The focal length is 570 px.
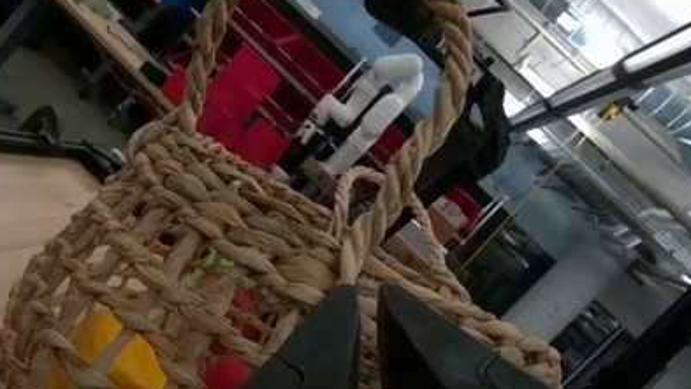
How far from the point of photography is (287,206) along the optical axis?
22.8 centimetres

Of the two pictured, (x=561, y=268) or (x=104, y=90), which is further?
(x=561, y=268)

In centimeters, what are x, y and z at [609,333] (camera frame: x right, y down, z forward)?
(187.5, 99.3, 407.9)

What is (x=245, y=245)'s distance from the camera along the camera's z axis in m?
0.214

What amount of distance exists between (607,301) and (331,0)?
289.2 centimetres

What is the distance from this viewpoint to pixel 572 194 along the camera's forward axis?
418.1 centimetres

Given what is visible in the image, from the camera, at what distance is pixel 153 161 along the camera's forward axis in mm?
247

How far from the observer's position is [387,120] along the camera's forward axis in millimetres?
2291

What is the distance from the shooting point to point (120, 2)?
11.636 feet

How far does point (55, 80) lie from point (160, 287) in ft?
12.555

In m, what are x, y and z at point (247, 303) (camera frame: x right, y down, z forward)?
(-0.037, 0.040, 0.208)

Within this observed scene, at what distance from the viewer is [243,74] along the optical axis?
2320mm

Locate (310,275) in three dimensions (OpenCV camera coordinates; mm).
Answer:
(-13, 30, 211)

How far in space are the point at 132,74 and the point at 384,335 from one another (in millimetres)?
2549

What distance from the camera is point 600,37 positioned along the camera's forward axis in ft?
10.556

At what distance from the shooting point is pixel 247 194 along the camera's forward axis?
0.234 m

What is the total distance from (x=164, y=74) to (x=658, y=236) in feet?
10.370

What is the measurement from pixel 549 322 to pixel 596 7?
2165mm

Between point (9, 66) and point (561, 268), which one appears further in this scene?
point (561, 268)

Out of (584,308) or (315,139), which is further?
(584,308)

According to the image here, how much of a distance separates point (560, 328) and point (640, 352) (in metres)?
3.644

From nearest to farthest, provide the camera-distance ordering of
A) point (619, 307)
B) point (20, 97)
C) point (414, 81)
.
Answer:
point (414, 81) < point (20, 97) < point (619, 307)

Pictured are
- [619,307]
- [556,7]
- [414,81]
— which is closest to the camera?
[414,81]
